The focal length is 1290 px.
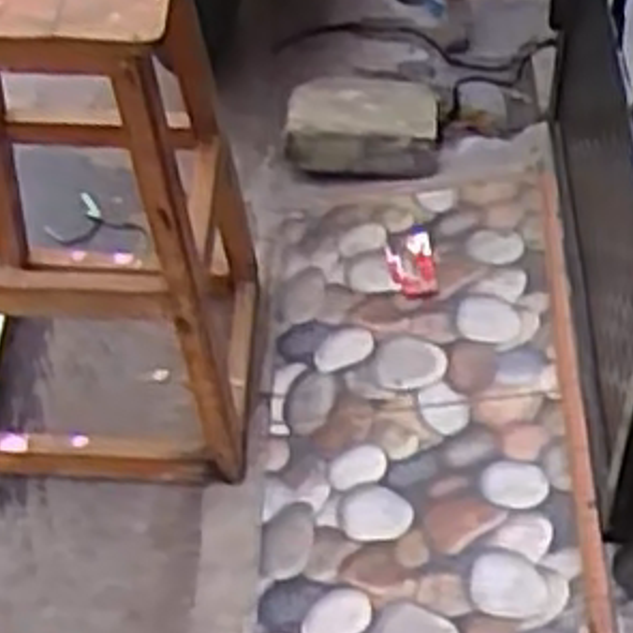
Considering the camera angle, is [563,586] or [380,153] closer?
[563,586]

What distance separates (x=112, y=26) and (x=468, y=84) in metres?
1.215

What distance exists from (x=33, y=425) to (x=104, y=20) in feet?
2.467

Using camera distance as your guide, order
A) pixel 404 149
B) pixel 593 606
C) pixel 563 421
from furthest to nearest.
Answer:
pixel 404 149 > pixel 563 421 > pixel 593 606

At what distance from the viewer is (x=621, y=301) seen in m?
1.556

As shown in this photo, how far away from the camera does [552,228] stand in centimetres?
182.7

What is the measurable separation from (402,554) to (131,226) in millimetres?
736

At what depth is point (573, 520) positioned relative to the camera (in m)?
1.530

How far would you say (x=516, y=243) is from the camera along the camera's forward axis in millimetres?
1841

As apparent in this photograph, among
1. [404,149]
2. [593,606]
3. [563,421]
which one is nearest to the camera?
[593,606]

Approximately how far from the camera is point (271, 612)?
1574 mm

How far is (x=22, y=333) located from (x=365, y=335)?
1.622ft

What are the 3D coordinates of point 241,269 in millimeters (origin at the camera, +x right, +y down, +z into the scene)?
(-108, -68, 1865)

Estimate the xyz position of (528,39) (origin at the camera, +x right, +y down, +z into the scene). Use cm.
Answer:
(37.7, -49.1, 224.2)

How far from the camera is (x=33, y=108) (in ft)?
5.255

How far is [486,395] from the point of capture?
1.685 meters

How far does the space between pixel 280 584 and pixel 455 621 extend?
225 millimetres

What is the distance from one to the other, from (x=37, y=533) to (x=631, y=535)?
0.756 metres

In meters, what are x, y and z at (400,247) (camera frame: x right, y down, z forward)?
(0.124, -0.101, 1.897)

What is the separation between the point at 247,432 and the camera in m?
1.746

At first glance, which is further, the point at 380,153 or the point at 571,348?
the point at 380,153

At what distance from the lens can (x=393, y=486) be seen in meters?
1.646

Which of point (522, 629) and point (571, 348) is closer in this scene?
point (522, 629)
